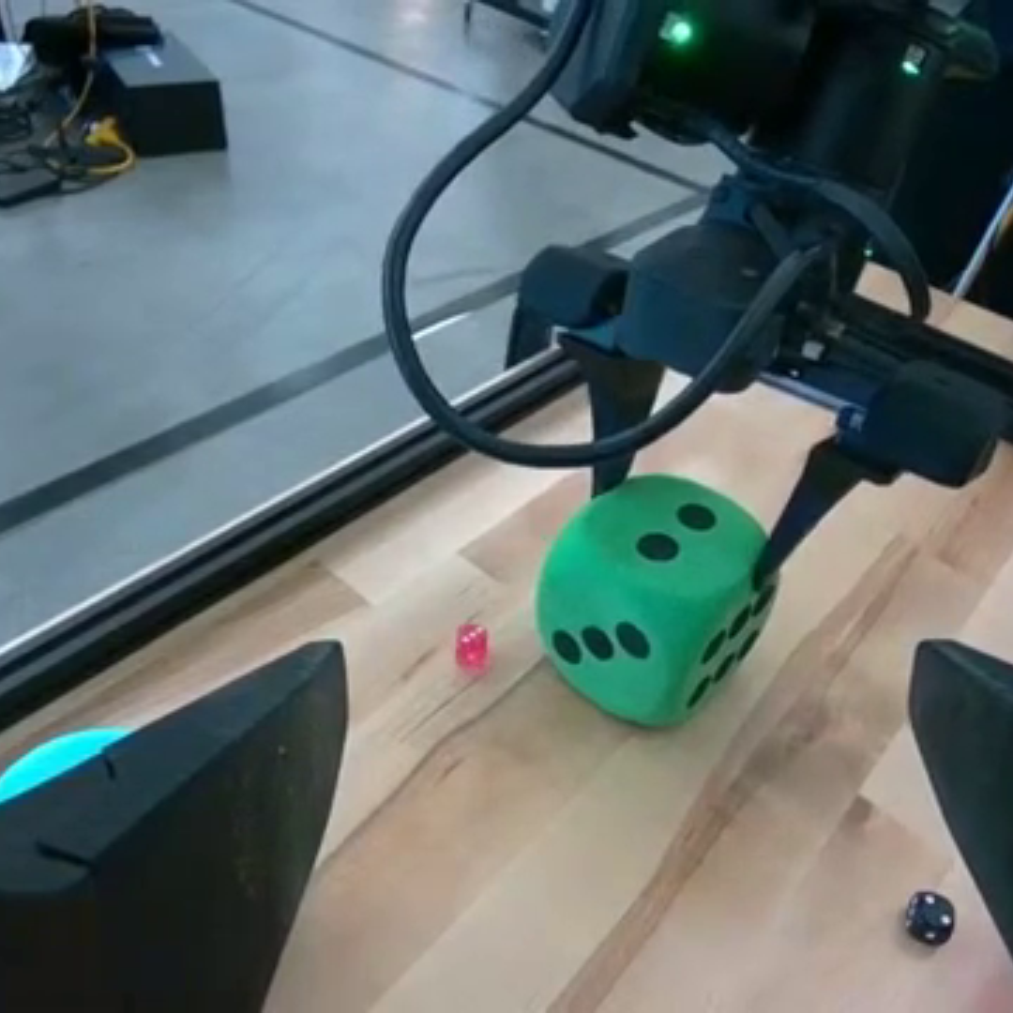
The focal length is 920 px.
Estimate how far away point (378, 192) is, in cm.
285.9
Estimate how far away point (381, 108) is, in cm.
341.5
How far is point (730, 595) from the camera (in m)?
0.357
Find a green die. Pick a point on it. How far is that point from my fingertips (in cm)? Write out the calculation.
Where the fingertips would meet: at (638, 674), depth ≈ 11.0 cm
Green die: at (648, 609), depth ≈ 35.1 cm
Ahead = object depth − fingertip depth = 35.1 − 11.0 = 24.1 cm
Right of the fingertips ≈ 2.6 cm
Down from the fingertips ≈ 1.7 cm
Straight-line distance = √(ahead² + right² + down²) = √(24.1² + 2.6² + 1.7²) = 24.3 cm
